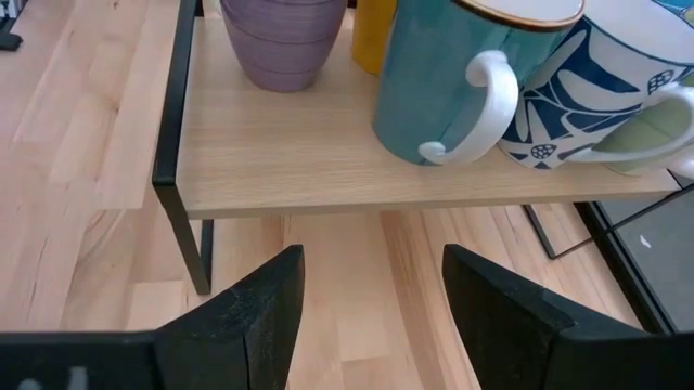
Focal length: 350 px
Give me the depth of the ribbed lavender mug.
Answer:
22 centimetres.
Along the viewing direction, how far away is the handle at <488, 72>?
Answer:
17 centimetres.
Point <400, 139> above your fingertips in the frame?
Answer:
Yes.
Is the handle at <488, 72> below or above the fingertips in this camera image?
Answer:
Above.
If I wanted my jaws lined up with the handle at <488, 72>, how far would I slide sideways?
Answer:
Right by 6 centimetres.
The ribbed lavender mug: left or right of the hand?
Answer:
Left.
